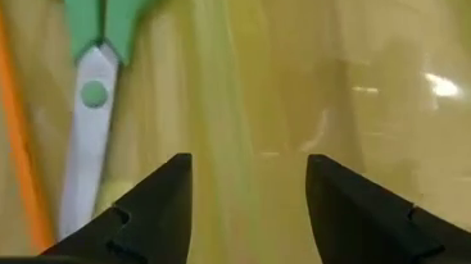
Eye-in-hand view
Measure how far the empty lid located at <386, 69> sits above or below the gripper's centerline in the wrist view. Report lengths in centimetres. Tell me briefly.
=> 0.5 cm up in the tool frame.
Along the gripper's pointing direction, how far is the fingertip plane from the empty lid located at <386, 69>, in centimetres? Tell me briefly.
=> Estimated 7.2 cm.
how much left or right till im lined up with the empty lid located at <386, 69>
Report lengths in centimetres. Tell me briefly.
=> Roughly 6.1 cm right for the empty lid located at <386, 69>.
